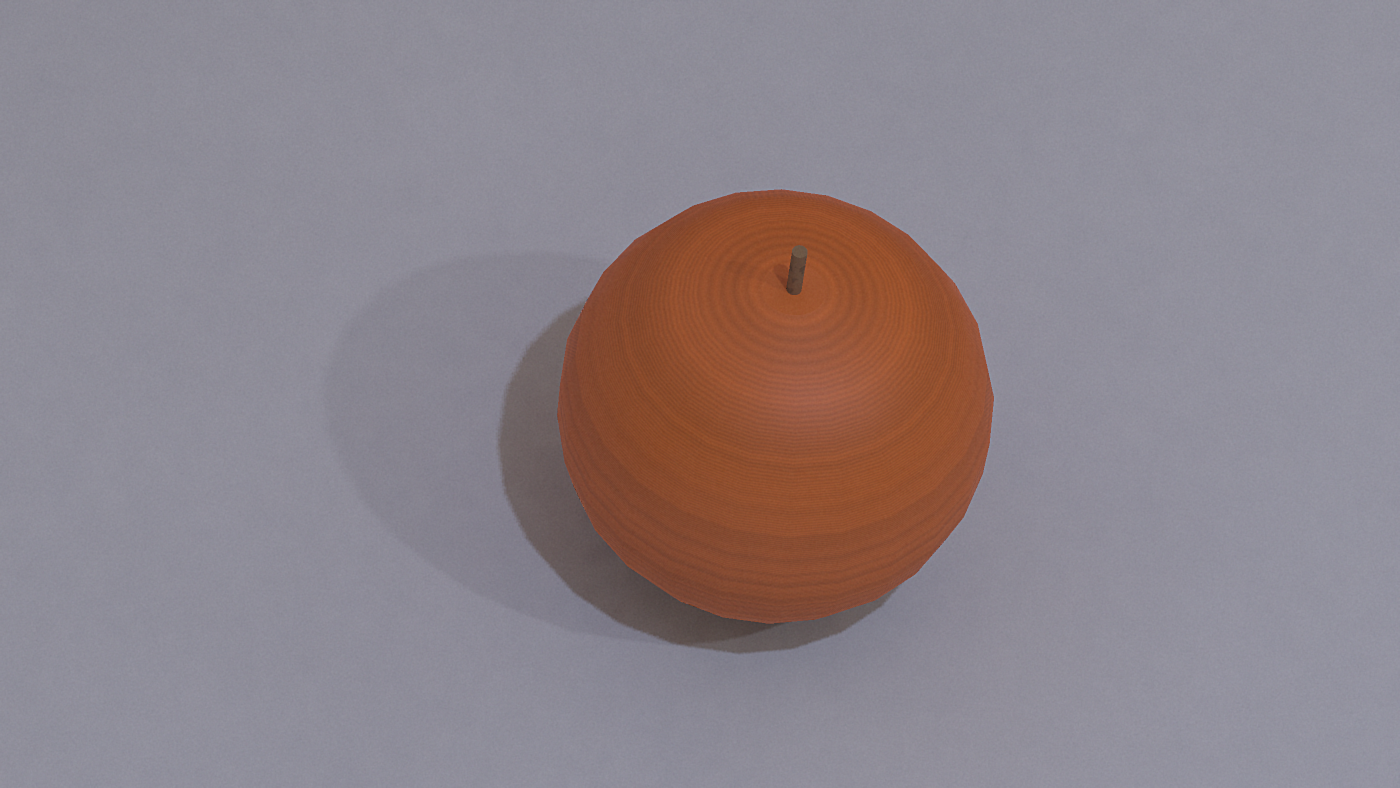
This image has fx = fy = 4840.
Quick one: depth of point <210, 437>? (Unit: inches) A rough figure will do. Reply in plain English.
Looks like 33 inches.
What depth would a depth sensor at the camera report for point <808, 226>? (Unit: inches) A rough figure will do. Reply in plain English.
Depth: 31 inches.
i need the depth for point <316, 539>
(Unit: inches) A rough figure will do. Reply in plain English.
About 33 inches from the camera.
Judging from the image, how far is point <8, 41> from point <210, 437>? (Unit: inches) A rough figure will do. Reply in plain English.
Close to 4 inches.
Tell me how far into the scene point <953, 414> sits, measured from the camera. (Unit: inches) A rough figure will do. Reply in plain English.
Approximately 31 inches.
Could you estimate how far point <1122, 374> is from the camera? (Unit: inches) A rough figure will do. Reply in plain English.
I'd say 34 inches.
